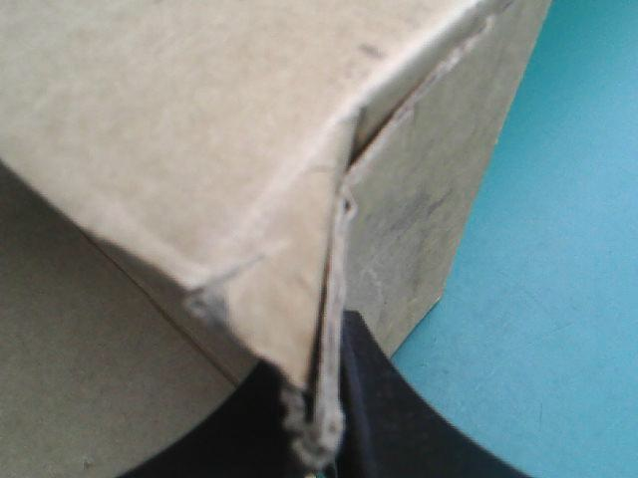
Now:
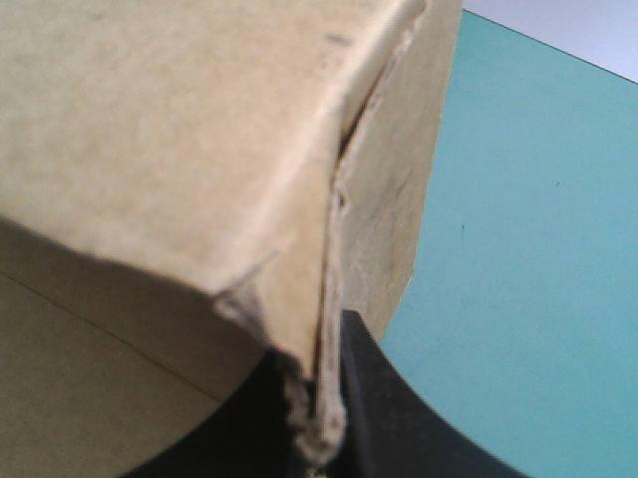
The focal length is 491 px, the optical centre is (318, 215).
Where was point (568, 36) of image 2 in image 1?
out of view
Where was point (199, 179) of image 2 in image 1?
moved
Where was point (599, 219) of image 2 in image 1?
out of view
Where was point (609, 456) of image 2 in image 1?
out of view
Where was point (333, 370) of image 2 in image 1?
moved
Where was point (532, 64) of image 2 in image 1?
out of view
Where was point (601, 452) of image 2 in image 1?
out of view
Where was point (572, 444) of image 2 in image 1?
out of view
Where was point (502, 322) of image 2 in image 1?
out of view
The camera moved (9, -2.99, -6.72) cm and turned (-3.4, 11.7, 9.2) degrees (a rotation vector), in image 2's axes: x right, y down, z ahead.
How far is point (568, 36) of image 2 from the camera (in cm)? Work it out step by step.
In image 1: out of view, so can't triangulate
Depth ≈ 45.4 cm
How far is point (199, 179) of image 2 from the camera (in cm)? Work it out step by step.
In image 1: it moved, so can't triangulate
Depth ≈ 8.5 cm
